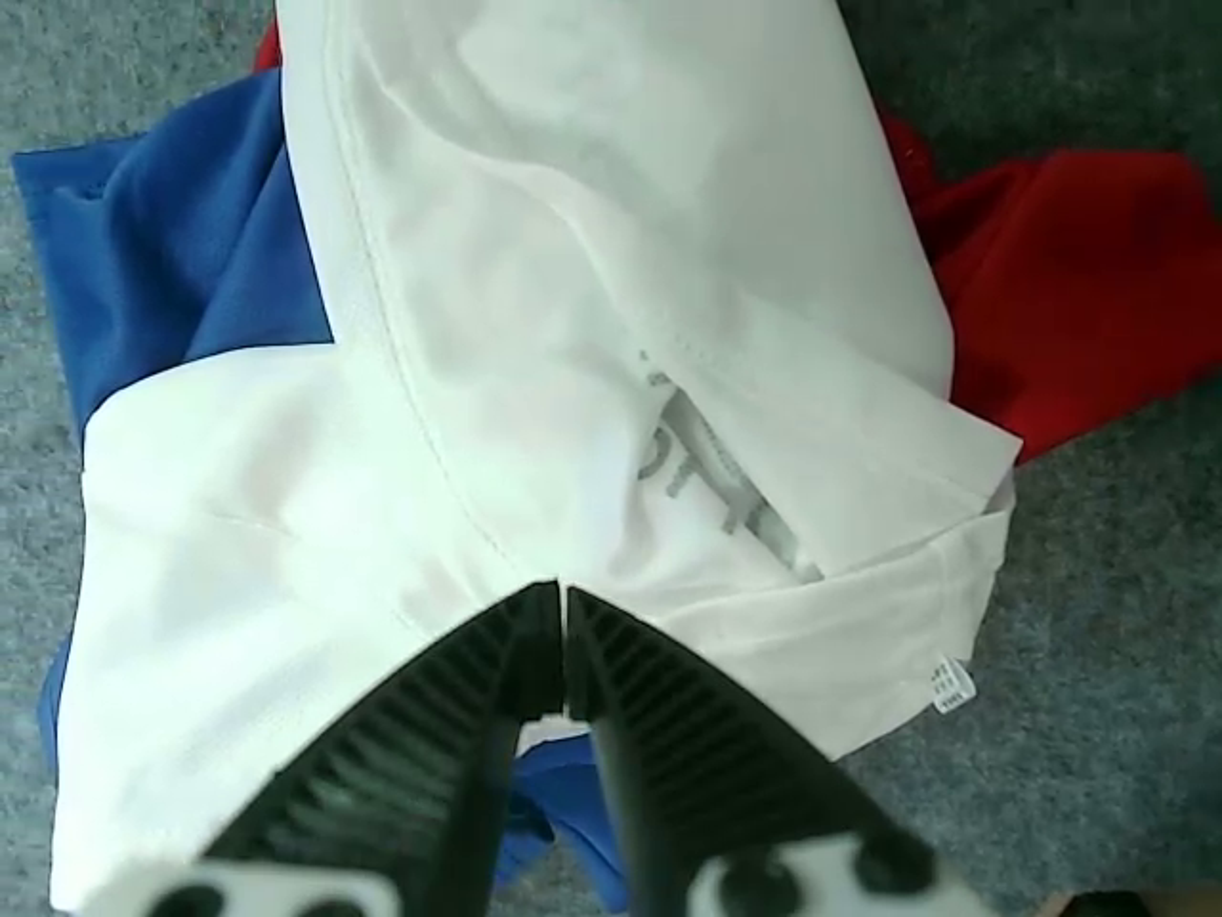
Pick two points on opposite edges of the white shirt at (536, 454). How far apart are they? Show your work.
Physical size ~ 20.8 cm
Edges: (86, 454), (1014, 454)
Size in the image = 1014 - 86 = 928 px
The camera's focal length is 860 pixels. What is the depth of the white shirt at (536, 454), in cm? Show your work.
Distance from the camera = focal length * physical size / size in the image = 860 * 20.8 / 928 = 19.3 cm
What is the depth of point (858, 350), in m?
0.171
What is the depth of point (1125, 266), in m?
0.183
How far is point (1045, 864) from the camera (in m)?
0.234
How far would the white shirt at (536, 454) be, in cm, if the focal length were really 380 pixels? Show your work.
Distance from the camera = focal length * physical size / size in the image = 380 * 20.8 / 928 = 8.5 cm
